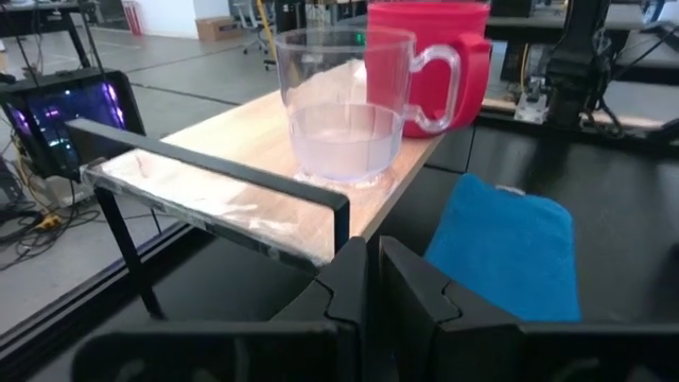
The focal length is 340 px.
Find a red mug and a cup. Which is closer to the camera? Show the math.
Red mug: at (444, 22), depth ≈ 21.5 cm
Cup: at (347, 65), depth ≈ 15.3 cm
Depths: 15.3 < 21.5
Closer to the camera: cup
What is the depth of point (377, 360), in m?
0.27
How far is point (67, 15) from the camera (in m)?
2.13
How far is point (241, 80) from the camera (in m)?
4.06
